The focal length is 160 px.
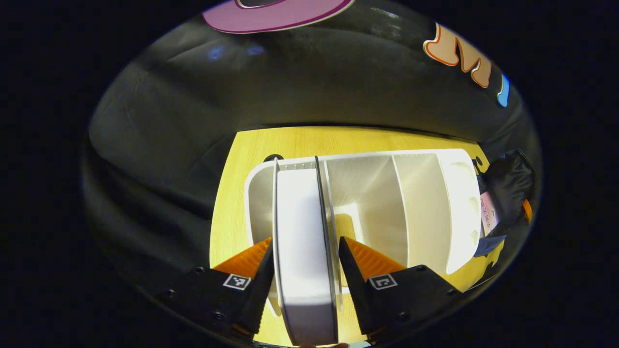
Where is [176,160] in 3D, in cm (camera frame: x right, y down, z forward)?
(-41.3, -6.0, 35.2)

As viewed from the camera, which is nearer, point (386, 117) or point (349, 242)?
point (349, 242)

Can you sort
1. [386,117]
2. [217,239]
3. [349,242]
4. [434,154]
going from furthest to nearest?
[386,117]
[217,239]
[434,154]
[349,242]

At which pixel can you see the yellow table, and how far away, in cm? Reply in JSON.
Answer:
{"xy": [290, 142], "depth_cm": 39.6}

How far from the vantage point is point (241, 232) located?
28.0 cm

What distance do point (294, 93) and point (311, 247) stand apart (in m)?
0.331

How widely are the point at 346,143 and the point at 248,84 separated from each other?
29.9cm

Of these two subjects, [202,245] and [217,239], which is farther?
[202,245]

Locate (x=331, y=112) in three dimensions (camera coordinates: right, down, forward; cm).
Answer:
(5.7, -18.7, 35.8)

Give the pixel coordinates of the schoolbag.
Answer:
[508, 193]

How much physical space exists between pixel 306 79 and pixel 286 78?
41mm

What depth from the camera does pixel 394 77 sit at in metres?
0.223

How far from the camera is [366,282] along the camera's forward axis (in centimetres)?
6.6

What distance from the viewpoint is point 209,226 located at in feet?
1.612

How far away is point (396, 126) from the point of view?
400 millimetres

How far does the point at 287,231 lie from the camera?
12.1 cm

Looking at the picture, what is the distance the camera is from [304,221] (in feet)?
0.411

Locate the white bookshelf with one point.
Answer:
[420, 203]

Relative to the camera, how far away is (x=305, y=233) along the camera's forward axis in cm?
12.0

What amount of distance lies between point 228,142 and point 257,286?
48.3 centimetres
